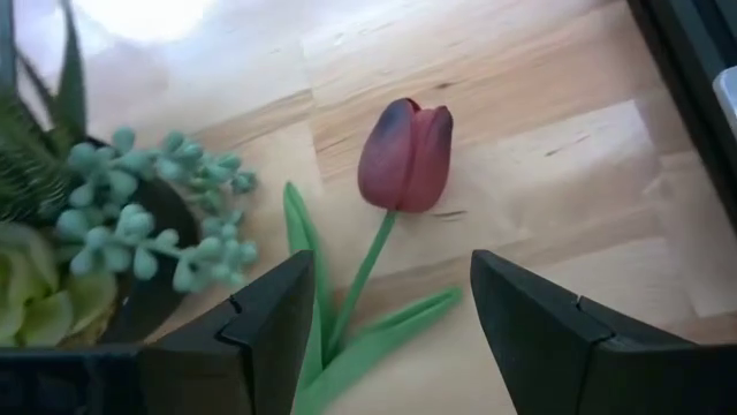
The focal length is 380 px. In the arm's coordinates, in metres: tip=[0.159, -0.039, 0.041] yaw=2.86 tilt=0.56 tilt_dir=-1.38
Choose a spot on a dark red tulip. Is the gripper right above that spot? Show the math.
Dark red tulip: pixel (405, 155)
Going straight down, the gripper lands at: (428, 264)
Error right in the image ≈ -0.004 m
Error up in the image ≈ 0.042 m
Image right, in the arm's axes = (cos(yaw), sin(yaw)) = (cos(2.86), sin(2.86)) = (-0.961, 0.278)
Image up, in the arm's axes = (-sin(yaw), cos(yaw)) = (-0.278, -0.961)
Move = error right × image right + error up × image up = -0.004 × (-0.961, 0.278) + 0.042 × (-0.278, -0.961) = (-0.008, -0.041) m
Goal = tip + move = (0.159, -0.039) + (-0.008, -0.041) = (0.151, -0.080) m
Distance to move = √((-0.008)² + (-0.041)²) = 0.042 m
Lined up (within 0.02 m)? 0.042 ≥ 0.02, so no
